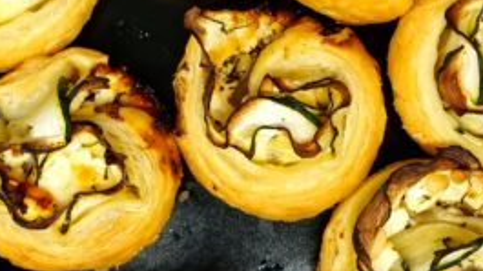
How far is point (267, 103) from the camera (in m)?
0.241
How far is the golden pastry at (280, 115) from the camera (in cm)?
26.1
